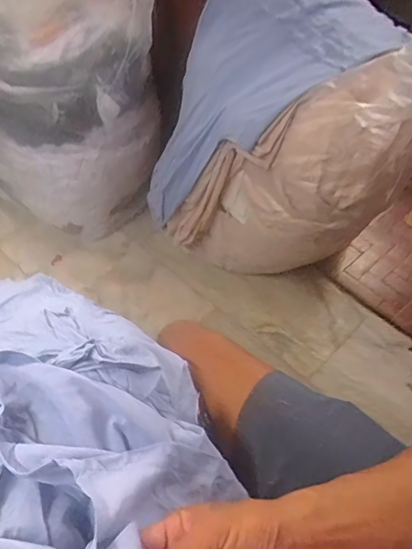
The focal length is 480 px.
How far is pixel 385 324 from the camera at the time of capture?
1307 mm

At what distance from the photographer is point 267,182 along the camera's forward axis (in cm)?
105.0

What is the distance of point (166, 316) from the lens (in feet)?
4.059

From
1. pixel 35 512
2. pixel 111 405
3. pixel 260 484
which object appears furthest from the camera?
pixel 260 484

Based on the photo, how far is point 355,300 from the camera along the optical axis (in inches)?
52.80

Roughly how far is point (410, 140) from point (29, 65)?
0.805 m

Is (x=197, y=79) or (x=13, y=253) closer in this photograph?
(x=197, y=79)

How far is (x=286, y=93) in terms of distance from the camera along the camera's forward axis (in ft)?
3.238

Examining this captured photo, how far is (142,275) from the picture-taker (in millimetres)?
1331

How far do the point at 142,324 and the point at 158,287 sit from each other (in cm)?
13.8

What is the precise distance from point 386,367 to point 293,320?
0.255m

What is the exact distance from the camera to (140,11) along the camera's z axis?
104.9 centimetres

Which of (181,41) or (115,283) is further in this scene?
(115,283)

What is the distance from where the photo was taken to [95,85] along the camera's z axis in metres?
1.063

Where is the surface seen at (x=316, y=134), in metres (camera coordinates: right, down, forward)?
(0.205, -0.257, 0.980)

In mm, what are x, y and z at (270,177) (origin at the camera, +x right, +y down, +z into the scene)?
(128, -194, 1041)

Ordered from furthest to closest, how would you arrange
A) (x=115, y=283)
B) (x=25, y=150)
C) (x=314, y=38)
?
(x=115, y=283), (x=25, y=150), (x=314, y=38)

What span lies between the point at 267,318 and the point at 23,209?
0.768 m

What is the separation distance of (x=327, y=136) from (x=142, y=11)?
0.458 meters

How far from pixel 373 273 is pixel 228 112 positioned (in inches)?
25.41

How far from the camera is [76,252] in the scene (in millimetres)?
1368

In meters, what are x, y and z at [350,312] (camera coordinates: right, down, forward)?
(0.378, 0.107, 1.315)

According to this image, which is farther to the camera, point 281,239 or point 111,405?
point 281,239
